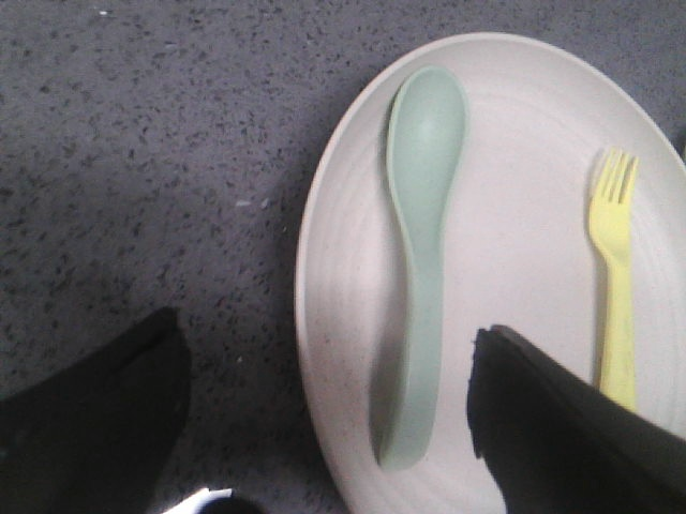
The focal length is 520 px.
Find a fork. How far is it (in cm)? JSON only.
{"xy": [611, 202], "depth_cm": 25.8}
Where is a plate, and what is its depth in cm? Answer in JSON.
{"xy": [525, 270], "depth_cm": 24.0}
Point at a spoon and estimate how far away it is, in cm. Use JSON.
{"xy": [427, 125], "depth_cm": 20.9}
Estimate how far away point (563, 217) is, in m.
0.258
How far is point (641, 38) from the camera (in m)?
0.331
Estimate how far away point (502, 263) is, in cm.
23.5
